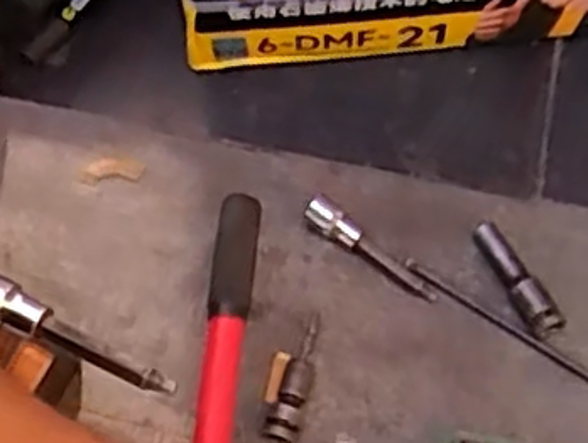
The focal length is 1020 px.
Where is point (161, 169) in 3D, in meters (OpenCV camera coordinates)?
(-0.091, -0.035, 0.698)

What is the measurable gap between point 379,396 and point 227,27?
10.50 inches

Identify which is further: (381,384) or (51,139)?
(51,139)

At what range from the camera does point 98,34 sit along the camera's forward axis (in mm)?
758

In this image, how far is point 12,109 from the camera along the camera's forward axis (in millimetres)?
731

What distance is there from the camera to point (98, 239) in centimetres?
70.2

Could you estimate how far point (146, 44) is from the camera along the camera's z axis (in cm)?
76.4

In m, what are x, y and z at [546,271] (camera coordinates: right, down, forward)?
(0.162, 0.032, 0.662)

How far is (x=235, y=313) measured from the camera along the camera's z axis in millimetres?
538

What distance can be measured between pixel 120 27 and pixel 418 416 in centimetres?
36.0

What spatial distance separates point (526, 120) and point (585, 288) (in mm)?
126

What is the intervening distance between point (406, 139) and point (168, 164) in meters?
0.16

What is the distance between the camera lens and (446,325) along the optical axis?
652 mm

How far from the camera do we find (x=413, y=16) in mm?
692

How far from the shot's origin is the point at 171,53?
2.516ft

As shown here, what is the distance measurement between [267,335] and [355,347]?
0.06 m

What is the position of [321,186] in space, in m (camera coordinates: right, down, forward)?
(0.019, -0.024, 0.699)

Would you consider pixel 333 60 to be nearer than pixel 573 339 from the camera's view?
No

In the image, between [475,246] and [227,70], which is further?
[227,70]

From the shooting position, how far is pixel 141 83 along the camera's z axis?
2.504 feet

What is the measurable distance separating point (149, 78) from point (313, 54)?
0.13m
